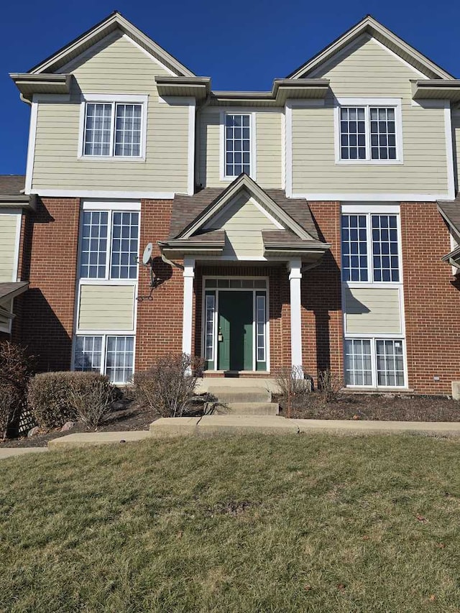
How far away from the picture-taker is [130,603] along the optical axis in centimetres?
307

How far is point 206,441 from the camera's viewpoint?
657 cm

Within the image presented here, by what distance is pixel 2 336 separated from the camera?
39.1 ft

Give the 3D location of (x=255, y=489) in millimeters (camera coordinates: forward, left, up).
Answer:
(4883, -262, -1882)

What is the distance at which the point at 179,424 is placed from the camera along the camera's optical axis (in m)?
7.03

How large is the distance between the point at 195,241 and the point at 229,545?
8.50 meters

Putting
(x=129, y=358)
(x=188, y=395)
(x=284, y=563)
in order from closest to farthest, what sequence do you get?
(x=284, y=563), (x=188, y=395), (x=129, y=358)

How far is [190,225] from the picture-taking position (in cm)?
1169

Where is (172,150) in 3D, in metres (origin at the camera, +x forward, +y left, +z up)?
(13.54, 1.65, 4.44)

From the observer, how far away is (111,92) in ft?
45.0

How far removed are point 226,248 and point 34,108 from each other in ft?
23.4

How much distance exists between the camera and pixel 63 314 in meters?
12.8

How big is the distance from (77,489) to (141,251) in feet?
29.2

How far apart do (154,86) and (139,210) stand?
3706 millimetres

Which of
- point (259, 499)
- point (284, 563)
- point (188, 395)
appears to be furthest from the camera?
point (188, 395)

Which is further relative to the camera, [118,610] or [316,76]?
[316,76]

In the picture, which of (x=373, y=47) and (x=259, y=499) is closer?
(x=259, y=499)

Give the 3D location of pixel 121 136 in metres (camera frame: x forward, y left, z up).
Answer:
(13.65, 3.10, 4.89)

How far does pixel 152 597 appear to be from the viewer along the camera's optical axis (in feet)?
10.2

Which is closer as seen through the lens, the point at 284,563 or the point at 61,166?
the point at 284,563

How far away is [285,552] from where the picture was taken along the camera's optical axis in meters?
3.69

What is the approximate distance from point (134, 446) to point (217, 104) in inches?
437

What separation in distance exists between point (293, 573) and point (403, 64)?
47.9 ft
